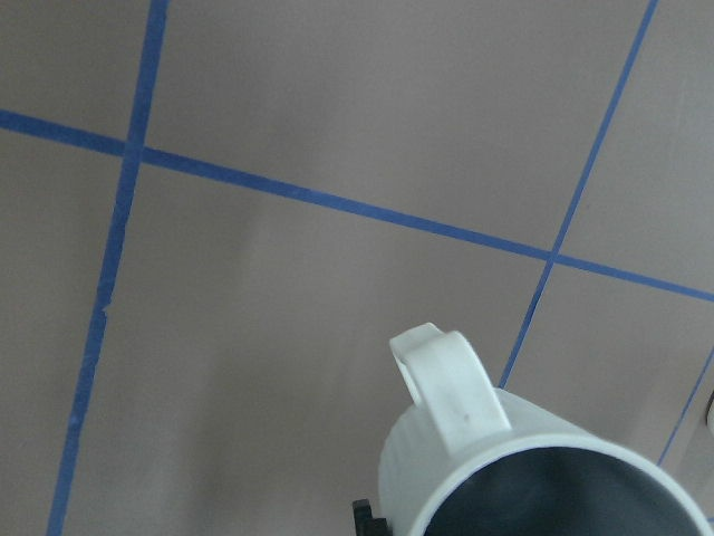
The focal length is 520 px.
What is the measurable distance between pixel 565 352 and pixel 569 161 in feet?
0.705

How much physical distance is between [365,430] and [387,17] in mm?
342

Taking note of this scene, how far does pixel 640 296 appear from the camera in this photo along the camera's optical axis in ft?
1.991

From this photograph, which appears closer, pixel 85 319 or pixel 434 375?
pixel 434 375

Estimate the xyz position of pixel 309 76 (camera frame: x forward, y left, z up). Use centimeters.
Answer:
(34.8, 3.2, 13.0)

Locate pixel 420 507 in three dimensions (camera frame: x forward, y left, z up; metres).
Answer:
(0.155, -0.019, -0.071)

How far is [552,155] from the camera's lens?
47.1cm

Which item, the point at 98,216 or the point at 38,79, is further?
the point at 98,216

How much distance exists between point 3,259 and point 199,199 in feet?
0.383

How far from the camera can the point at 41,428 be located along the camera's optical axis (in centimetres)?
34.2

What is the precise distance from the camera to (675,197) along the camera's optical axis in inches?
22.66

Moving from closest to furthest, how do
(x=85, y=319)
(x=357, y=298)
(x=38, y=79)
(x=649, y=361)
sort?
1. (x=38, y=79)
2. (x=85, y=319)
3. (x=357, y=298)
4. (x=649, y=361)

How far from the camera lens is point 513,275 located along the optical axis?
0.498 meters

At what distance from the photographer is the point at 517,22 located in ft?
1.337

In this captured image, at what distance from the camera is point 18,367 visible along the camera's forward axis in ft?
1.059

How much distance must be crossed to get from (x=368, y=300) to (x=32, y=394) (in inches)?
9.64

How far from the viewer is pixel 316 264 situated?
396mm

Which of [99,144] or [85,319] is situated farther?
[85,319]

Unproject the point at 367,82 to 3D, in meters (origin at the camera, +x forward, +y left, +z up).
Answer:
(0.368, -0.007, 0.134)

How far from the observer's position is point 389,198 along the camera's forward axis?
0.408 metres

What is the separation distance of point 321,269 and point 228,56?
0.162 m

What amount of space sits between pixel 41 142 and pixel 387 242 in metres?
0.245

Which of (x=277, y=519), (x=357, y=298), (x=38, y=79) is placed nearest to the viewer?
(x=38, y=79)
